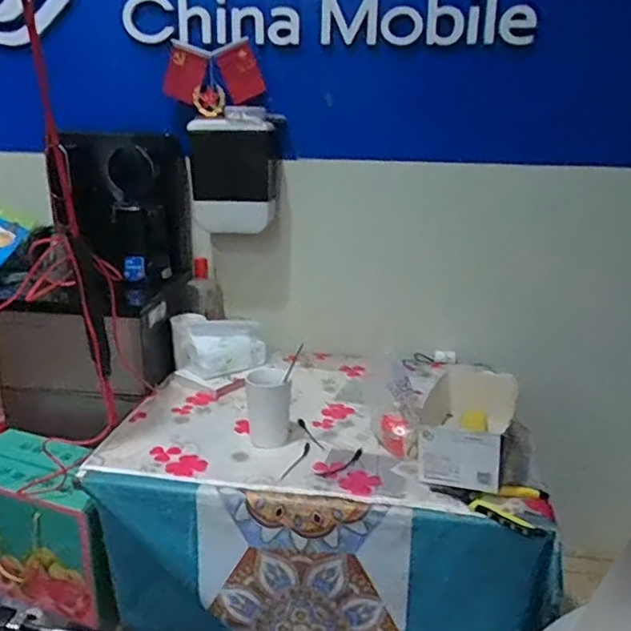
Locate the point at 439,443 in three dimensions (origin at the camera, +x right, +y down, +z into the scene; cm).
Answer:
(18.5, 19.1, 87.4)

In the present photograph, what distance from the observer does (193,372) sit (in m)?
1.249

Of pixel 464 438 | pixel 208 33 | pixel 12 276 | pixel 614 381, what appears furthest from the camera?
pixel 614 381

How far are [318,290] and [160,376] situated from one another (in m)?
0.436

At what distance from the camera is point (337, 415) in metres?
1.126

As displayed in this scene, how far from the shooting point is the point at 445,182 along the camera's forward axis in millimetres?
1317

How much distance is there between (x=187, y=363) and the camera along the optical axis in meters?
1.254

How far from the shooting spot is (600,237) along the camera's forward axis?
1.360m

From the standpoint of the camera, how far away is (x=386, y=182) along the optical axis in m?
1.360

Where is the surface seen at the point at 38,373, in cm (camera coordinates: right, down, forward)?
(-58.1, 12.2, 122.6)

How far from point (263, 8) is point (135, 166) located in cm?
41.9

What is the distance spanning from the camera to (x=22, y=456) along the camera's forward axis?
109.4 cm

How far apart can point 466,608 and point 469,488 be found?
169mm

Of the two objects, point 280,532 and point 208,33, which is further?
point 208,33

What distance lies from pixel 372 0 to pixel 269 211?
1.521ft

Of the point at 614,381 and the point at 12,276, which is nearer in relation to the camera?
the point at 12,276

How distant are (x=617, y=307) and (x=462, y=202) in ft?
1.630

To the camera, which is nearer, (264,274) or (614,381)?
(264,274)

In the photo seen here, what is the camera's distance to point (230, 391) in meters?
1.188

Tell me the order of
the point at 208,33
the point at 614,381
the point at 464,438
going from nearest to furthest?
the point at 464,438 → the point at 208,33 → the point at 614,381

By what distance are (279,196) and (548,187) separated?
58.3 cm

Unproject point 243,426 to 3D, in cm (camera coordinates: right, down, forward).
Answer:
(-13.1, 20.0, 105.8)

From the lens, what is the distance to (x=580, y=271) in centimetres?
148.5
